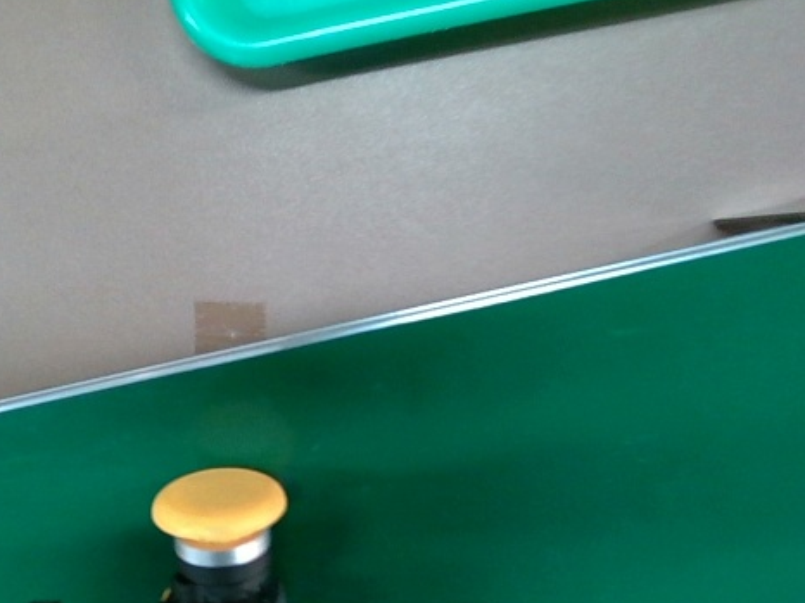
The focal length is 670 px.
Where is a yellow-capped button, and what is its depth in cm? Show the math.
Pixel: (213, 508)
Opposite edges: (152, 508), (285, 508)
Apparent size = 285 − 152 = 133 px
True size ≈ 3.8 cm
Depth = focal length × true size ÷ apparent size = 670 × 3.8 ÷ 133 = 19.1 cm
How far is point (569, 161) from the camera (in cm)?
24.8
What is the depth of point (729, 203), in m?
0.246
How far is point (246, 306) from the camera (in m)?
0.271
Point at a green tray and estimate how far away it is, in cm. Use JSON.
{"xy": [251, 14], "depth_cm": 23.9}
